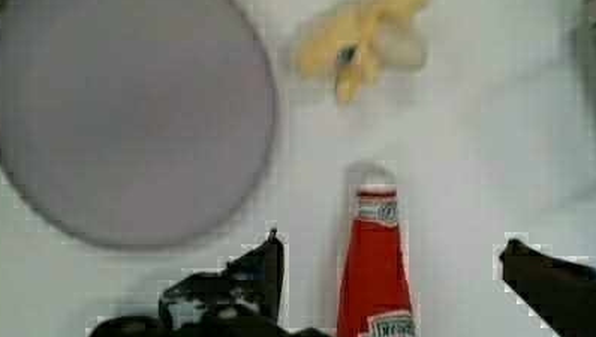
front-most of the point at <271, 265>, the point at <580, 241>: point at <271, 265>
viewer distance to the point at <378, 207> (millimeters): 358
Euclidean distance the point at <580, 241> to the point at <441, 195> (millimeters): 121
measured distance the point at <378, 207> to the point at <527, 92> (millimeters): 163
the point at <554, 14> depth from viewpoint (millimeters): 385
depth to the point at <527, 92> (millimeters): 386
